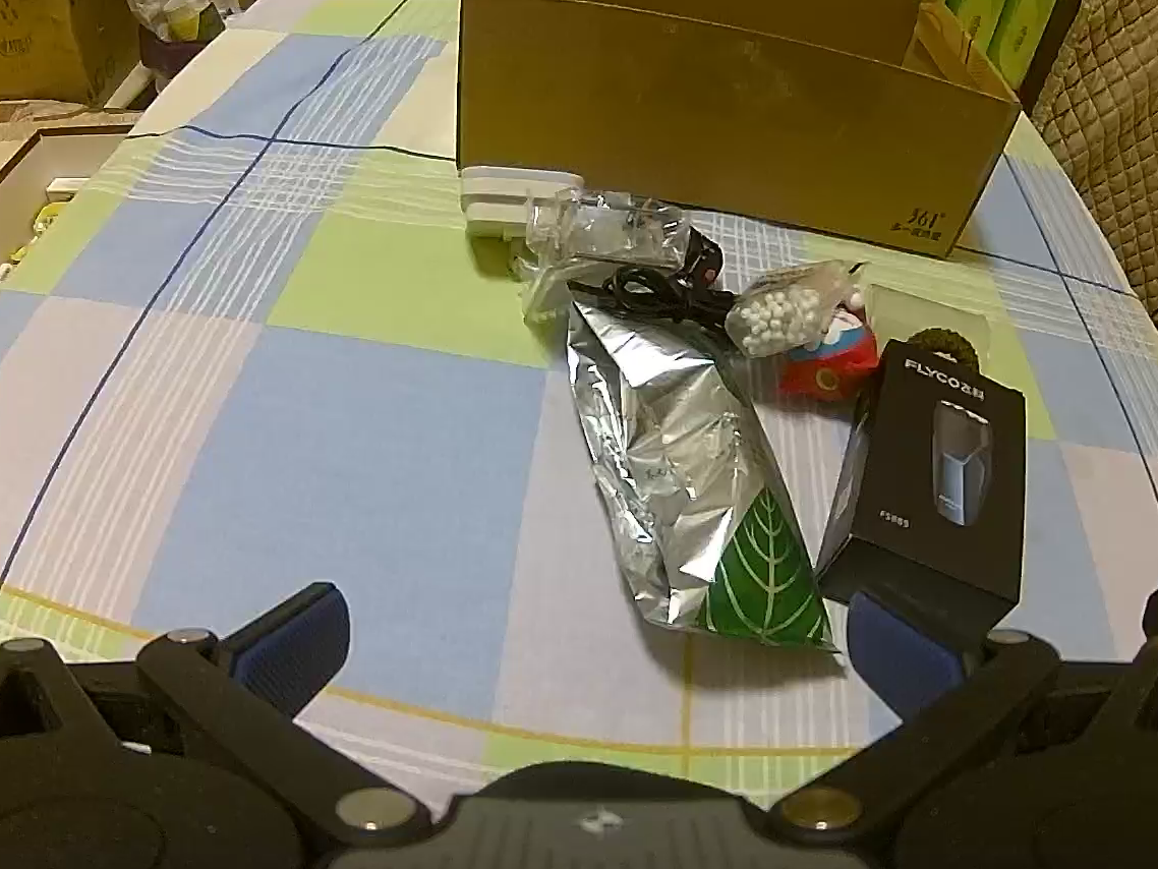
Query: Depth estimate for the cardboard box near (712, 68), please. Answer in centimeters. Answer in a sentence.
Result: From the viewpoint of this photo, the cardboard box near (712, 68) is 38.6 centimeters away.
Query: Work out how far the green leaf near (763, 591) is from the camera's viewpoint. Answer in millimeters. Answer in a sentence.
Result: The green leaf near (763, 591) sits 267 millimeters from the camera.
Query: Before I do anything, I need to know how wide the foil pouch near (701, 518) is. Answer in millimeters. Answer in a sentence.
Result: In reality, the foil pouch near (701, 518) is 70 millimeters wide.
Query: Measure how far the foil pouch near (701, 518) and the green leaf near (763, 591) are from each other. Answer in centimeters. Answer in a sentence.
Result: The distance of the foil pouch near (701, 518) from the green leaf near (763, 591) is about 3.6 centimeters.
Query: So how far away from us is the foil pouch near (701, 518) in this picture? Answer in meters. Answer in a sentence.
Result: The camera is separated from the foil pouch near (701, 518) by 0.273 meters.
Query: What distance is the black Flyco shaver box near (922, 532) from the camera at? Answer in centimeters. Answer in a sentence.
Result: From the viewpoint of this photo, the black Flyco shaver box near (922, 532) is 27.6 centimeters away.
